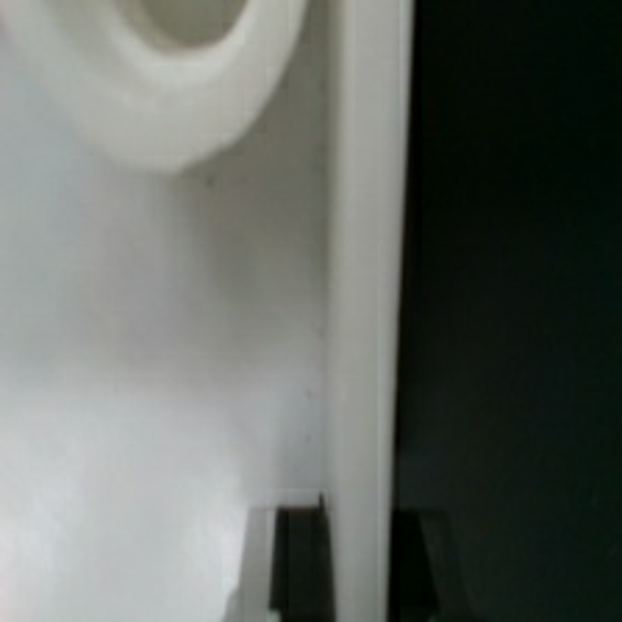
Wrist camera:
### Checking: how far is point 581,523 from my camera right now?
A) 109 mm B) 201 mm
A

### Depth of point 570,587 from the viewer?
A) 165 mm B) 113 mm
B

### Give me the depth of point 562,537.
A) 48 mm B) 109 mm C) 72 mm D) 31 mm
B

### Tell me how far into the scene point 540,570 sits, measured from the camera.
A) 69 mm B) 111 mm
B

